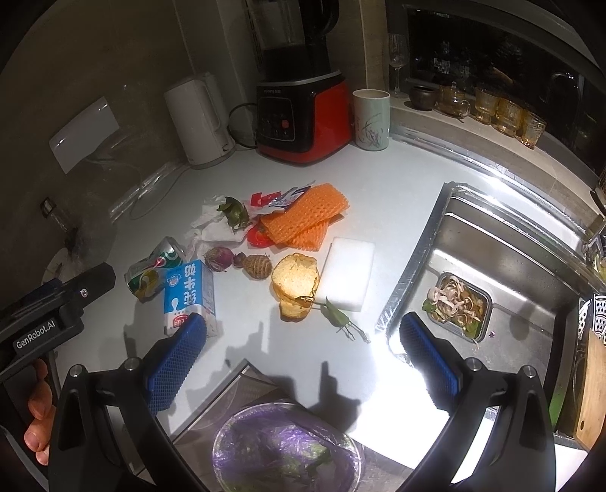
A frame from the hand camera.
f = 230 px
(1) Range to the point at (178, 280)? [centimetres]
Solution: 29.8 cm.
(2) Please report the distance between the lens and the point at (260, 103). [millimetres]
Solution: 447 mm, roughly.
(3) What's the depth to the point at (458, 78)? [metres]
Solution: Roughly 0.397 m.
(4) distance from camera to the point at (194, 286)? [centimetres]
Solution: It's about 28.7 cm away.
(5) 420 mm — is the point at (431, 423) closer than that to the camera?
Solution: Yes.
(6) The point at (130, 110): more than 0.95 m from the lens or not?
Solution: No.
